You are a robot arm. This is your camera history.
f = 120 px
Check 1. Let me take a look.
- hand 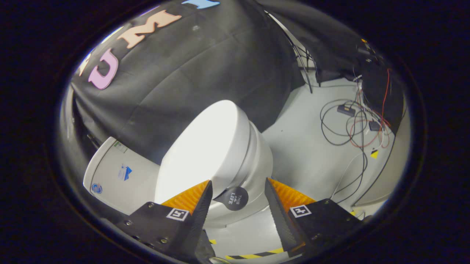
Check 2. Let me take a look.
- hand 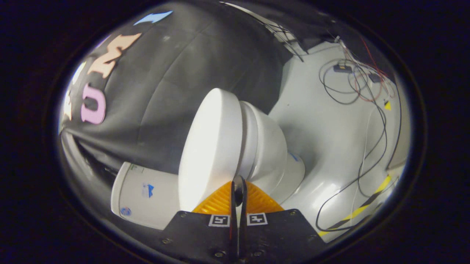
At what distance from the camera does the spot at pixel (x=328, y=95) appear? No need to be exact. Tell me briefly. 38 centimetres, roughly.
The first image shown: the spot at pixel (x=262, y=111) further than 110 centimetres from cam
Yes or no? no
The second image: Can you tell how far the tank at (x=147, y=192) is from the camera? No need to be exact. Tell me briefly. The camera is 29 centimetres from the tank at (x=147, y=192).
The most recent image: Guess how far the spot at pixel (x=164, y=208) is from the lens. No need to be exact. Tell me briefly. Its depth is about 27 centimetres.
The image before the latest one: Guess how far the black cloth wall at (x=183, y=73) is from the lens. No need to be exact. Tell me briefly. The black cloth wall at (x=183, y=73) sits about 47 centimetres away.
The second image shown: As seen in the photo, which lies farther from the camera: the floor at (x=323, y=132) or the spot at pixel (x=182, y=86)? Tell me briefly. It would be the spot at pixel (x=182, y=86).
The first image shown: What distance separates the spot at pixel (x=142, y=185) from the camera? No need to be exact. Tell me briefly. That's 29 centimetres.
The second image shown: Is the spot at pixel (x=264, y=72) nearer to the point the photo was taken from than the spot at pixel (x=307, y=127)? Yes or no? no
